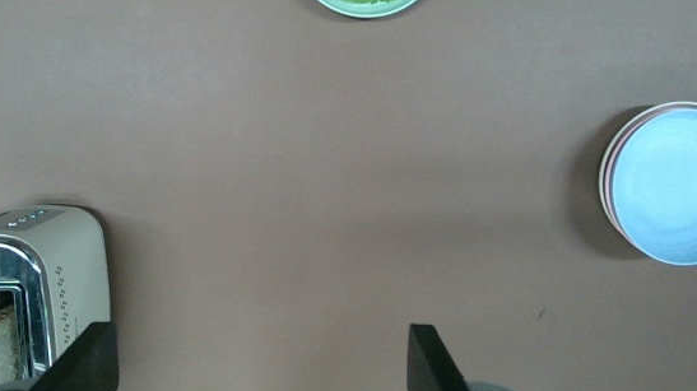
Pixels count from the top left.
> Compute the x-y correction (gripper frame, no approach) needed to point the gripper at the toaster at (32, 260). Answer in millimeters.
256 mm to the left, 62 mm down
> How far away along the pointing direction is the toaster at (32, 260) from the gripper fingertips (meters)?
about 0.331 m
